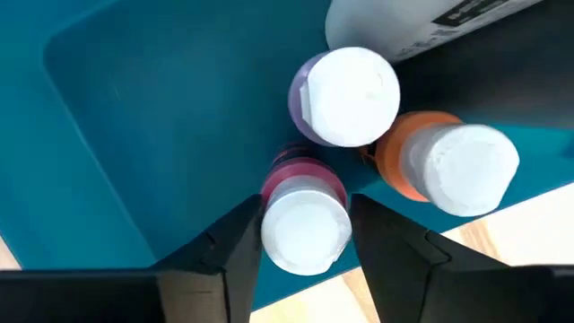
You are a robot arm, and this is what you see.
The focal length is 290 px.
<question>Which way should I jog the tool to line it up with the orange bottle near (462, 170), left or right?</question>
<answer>Confirmed: right.</answer>
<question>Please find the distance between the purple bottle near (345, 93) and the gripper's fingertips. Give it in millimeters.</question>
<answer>roughly 48 mm</answer>
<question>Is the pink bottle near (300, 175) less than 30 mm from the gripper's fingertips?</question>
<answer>yes</answer>
